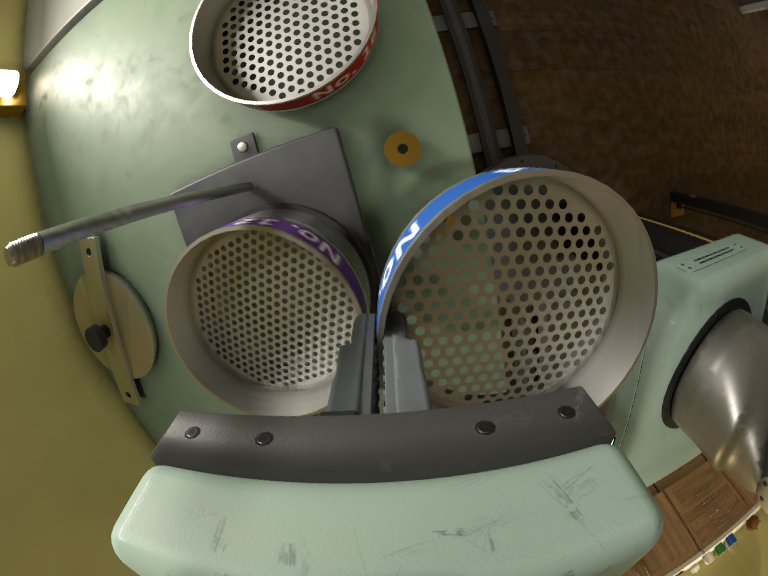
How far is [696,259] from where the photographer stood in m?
0.224

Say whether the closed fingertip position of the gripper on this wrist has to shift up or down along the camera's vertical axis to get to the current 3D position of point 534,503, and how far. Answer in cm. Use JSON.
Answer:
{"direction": "down", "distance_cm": 1.7}

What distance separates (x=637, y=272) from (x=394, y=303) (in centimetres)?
13.8

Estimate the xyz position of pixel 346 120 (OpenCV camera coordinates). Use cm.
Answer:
(-3.1, -14.0, 24.7)

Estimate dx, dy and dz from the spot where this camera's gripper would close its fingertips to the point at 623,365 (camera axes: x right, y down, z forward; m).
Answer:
(0.143, 0.025, -0.010)

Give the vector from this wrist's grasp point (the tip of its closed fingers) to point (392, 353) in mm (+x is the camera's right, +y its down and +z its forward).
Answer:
(5, 4, -40)

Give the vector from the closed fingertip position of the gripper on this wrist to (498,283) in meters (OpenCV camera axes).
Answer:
(0.061, -0.024, 0.001)

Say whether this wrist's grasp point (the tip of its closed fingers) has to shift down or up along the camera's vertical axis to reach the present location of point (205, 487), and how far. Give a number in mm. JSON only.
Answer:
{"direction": "down", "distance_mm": 20}

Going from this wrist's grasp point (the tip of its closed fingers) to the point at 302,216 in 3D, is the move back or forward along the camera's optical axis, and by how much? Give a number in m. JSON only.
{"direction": "forward", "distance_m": 0.073}

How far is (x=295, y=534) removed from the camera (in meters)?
0.043

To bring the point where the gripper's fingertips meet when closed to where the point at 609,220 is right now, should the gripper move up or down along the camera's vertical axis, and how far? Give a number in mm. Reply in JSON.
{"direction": "up", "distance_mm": 58}

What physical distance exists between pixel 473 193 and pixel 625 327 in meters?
0.134

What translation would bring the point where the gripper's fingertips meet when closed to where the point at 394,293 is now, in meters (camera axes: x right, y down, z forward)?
(0.007, -0.018, 0.002)

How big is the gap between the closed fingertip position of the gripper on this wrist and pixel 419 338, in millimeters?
24

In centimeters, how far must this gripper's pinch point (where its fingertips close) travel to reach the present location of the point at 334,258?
6.4

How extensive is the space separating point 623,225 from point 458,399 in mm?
139

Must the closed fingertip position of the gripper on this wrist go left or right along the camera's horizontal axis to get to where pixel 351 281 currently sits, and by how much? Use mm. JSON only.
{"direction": "left", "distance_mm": 19}

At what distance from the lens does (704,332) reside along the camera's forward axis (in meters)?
0.197

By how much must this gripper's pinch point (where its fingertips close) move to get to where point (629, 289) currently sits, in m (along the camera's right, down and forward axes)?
(0.146, -0.020, -0.008)

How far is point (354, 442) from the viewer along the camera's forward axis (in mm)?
65
